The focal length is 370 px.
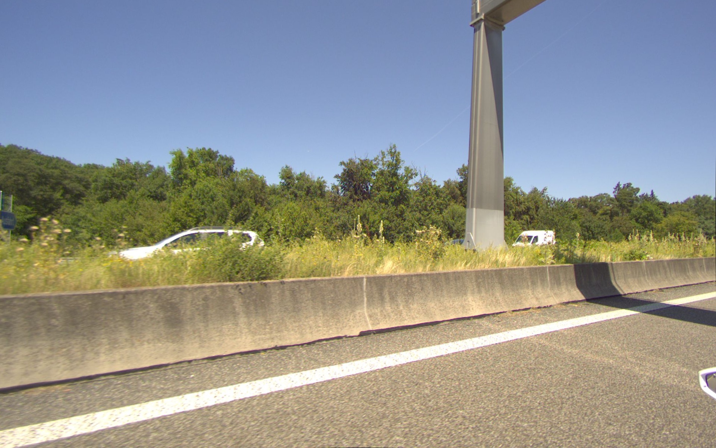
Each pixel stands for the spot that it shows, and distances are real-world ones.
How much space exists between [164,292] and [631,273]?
10.9 metres

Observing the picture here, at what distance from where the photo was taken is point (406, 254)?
6.98 meters

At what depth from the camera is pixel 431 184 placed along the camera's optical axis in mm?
58830

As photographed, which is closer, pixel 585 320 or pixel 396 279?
pixel 396 279

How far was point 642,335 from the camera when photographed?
5.37 meters

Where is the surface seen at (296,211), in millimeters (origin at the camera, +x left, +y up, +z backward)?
(8147, 1793, -46599)

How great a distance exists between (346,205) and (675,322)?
155 ft

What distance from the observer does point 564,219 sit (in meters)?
65.2

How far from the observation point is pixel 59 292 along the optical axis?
141 inches

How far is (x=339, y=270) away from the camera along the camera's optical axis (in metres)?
5.44

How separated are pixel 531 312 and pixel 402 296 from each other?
8.63 feet

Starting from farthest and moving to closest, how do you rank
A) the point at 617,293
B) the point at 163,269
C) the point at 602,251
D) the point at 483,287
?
the point at 602,251 > the point at 617,293 > the point at 483,287 > the point at 163,269

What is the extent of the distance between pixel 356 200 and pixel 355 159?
1273 centimetres

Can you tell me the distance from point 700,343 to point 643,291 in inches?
188

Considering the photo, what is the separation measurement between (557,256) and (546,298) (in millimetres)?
1870

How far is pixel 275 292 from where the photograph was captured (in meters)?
4.62

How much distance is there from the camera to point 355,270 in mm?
5732

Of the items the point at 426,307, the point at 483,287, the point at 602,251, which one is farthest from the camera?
the point at 602,251

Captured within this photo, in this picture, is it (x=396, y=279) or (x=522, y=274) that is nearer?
(x=396, y=279)

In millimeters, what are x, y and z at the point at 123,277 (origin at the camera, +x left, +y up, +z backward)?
(2702, -555, -4189)

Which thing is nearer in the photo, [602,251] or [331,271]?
[331,271]

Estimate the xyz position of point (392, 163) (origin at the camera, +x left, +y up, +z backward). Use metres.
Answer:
(-5.01, 9.75, -58.87)

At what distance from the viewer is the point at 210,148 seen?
7478 centimetres
